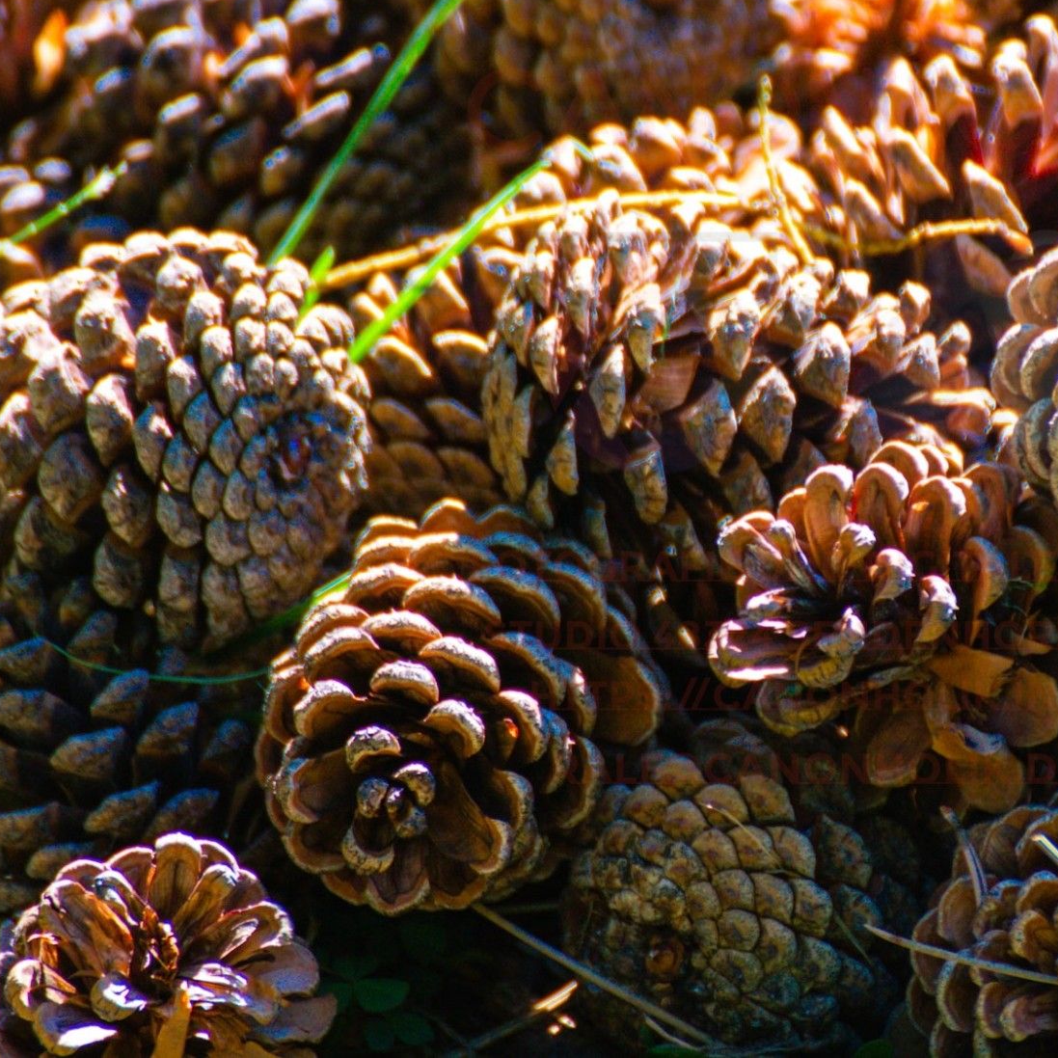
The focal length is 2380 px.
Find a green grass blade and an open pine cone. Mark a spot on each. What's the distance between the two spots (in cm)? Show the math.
Green grass blade: at (397, 78), depth ≈ 37.8 cm
Open pine cone: at (449, 709), depth ≈ 31.0 cm
Difference across the image ≈ 9.4 cm
Depth difference = 37.8 − 31.0 = 6.8 cm
Distance = √(difference across the image² + depth difference²) = √(9.4² + 6.8²) = 11.6 cm
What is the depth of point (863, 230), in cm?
35.1
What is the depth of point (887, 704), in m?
0.32
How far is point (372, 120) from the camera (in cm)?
39.2
